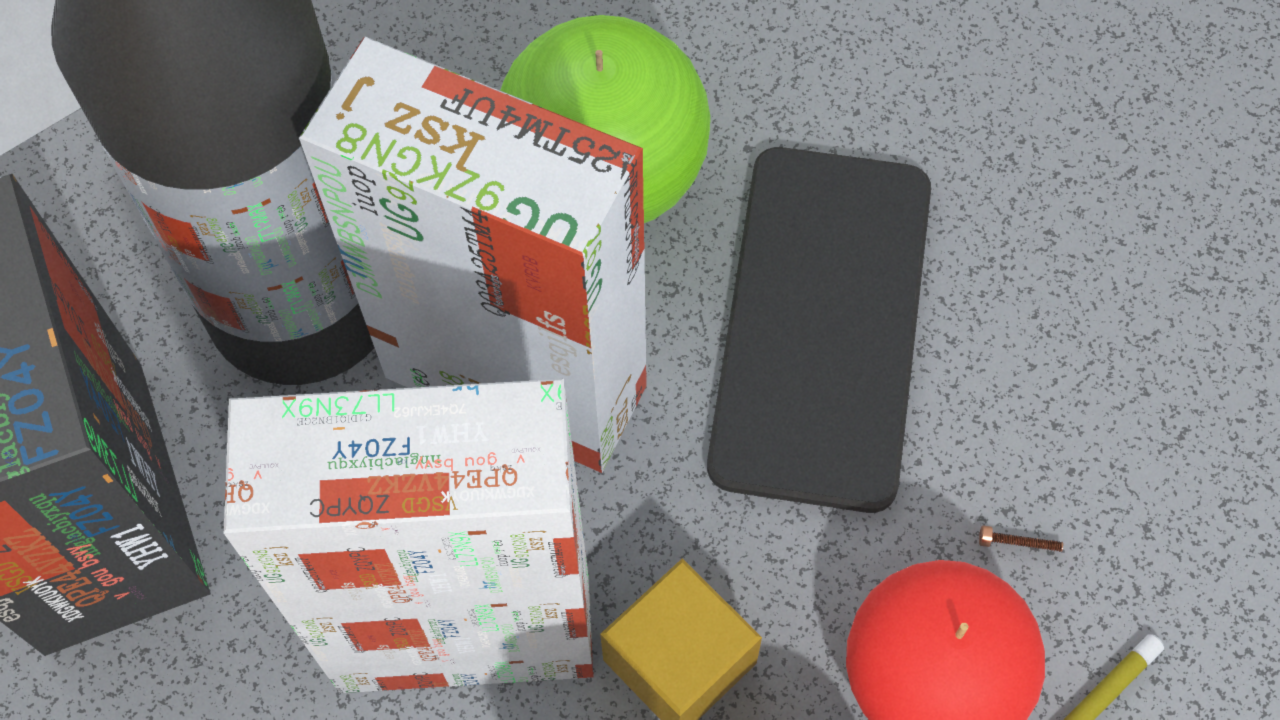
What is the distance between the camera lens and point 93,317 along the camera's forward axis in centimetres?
58.8

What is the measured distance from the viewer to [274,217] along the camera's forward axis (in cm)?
54.9

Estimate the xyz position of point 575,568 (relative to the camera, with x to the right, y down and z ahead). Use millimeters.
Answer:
(-19, 60, 494)

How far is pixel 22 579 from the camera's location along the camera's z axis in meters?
0.55

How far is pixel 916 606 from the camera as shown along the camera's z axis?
562 mm

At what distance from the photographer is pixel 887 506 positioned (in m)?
0.63

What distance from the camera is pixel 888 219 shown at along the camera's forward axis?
0.68m

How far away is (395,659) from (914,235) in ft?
0.86

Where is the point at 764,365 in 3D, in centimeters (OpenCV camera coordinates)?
(4.7, 0.2, 65.3)

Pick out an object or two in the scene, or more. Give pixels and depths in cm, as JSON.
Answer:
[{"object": "phone", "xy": [822, 331], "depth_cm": 65.8}, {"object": "block", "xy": [680, 646], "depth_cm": 57.8}]

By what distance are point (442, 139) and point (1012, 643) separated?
0.800ft

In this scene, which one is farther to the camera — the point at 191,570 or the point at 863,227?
the point at 863,227

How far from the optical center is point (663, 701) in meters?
0.57

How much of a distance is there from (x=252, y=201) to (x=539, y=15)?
230 mm

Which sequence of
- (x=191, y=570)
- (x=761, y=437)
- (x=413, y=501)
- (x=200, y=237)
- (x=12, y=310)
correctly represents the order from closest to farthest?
(x=413, y=501) → (x=12, y=310) → (x=200, y=237) → (x=191, y=570) → (x=761, y=437)

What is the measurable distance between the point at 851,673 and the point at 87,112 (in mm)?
302

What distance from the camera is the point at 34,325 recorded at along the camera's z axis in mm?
509

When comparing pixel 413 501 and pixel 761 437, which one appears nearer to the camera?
pixel 413 501
